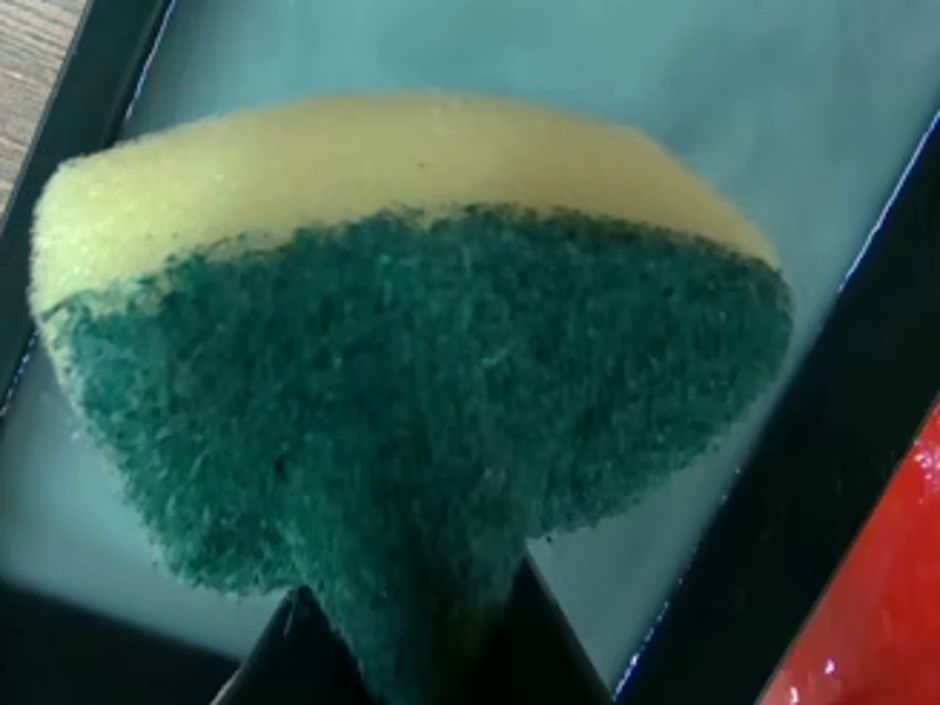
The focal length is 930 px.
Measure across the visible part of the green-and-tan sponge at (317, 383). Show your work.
Physical span ≈ 4.9 cm
Edge pixels: (164, 551), (562, 115)
Apparent span = sqrt((562 - 164)^2 + (551 - 115)^2) = 590 px
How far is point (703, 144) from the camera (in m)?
0.216
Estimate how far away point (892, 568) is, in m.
0.247
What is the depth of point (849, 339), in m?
0.219
